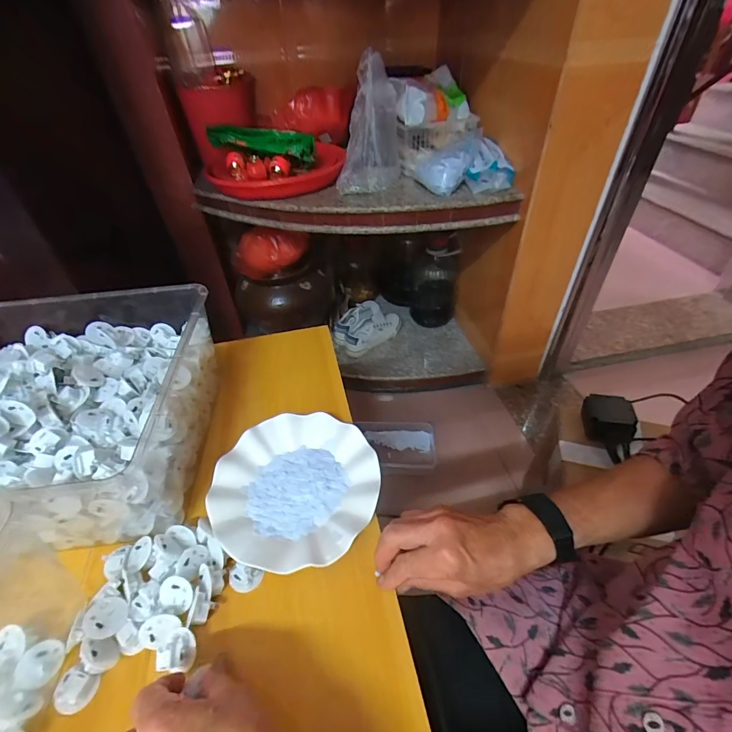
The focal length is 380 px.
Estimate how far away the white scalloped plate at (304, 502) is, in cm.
42.7
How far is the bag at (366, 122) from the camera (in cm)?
85.7
